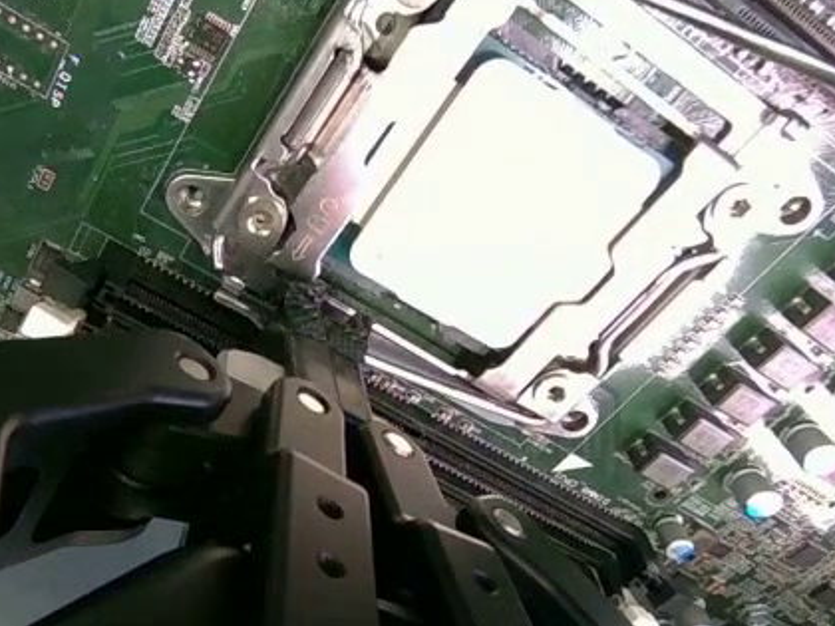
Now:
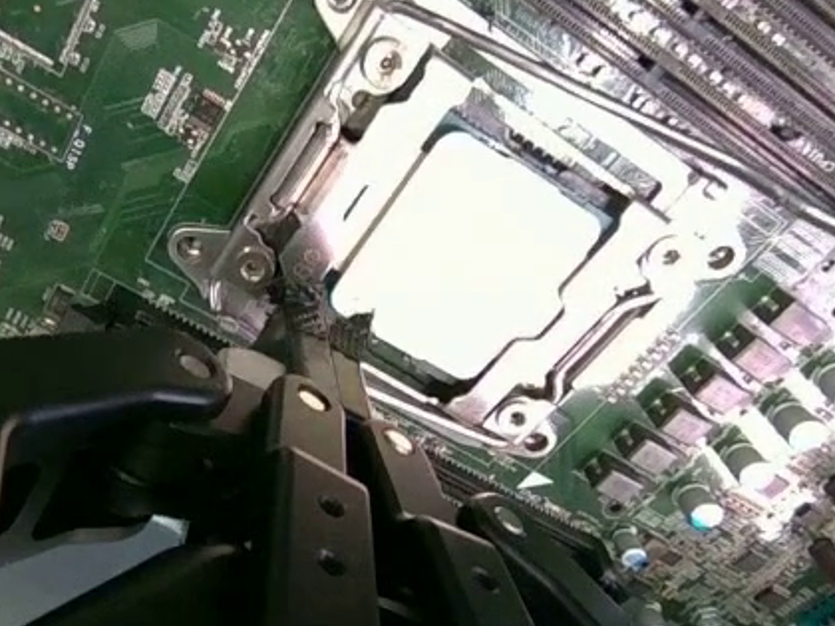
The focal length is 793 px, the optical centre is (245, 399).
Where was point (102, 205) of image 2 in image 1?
[92, 149]
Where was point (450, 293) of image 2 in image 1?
[485, 249]
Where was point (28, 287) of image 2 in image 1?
[11, 243]
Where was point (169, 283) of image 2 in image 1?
[168, 238]
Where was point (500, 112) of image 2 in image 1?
[547, 37]
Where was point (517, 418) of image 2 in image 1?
[556, 393]
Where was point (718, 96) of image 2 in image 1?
[806, 15]
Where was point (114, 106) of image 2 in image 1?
[104, 32]
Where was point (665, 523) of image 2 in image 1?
[714, 512]
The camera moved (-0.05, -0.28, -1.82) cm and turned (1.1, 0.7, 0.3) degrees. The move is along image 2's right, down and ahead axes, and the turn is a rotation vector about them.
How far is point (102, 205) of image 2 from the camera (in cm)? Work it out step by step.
In image 1: (92, 149)
Lens distortion: small
Without the rotation = (92, 149) rotated by (-1.1, -0.7, -0.3) degrees = (82, 166)
Shift in y = 166 - 205 = -39 px
Pixels from centre = 166 - 399 = -233 px
Depth = (focal length * move down - pixels from centre * move ahead) / shift = (793 * (-0.28) - (-233) * (-1.82)) / (-39) = (-222.04 - 424.06) / (-39) = -646.1 / (-39) = 16.6 cm
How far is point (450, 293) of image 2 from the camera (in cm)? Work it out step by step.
In image 1: (485, 249)
Lens distortion: small
Without the rotation = (485, 249) rotated by (-1.1, -0.7, -0.3) degrees = (473, 264)
Shift in y = 264 - 293 = -29 px
Pixels from centre = 264 - 399 = -135 px
Depth = (focal length * move down - pixels from centre * move ahead) / shift = (793 * (-0.28) - (-135) * (-1.82)) / (-29) = (-222.04 - 245.7) / (-29) = -467.74 / (-29) = 16.1 cm
